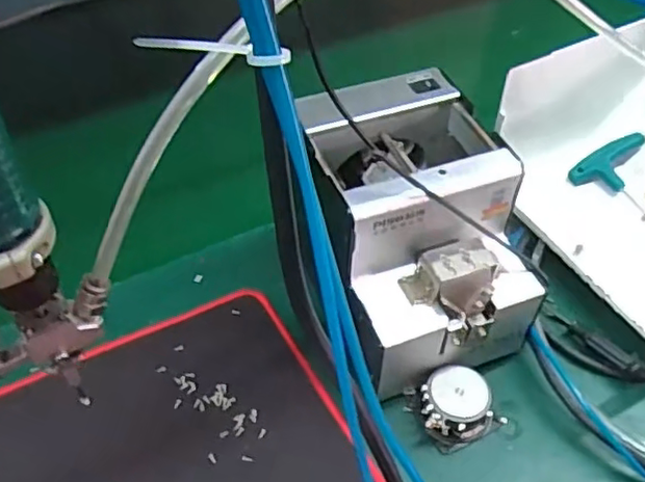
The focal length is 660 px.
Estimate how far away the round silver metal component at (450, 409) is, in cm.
47.0
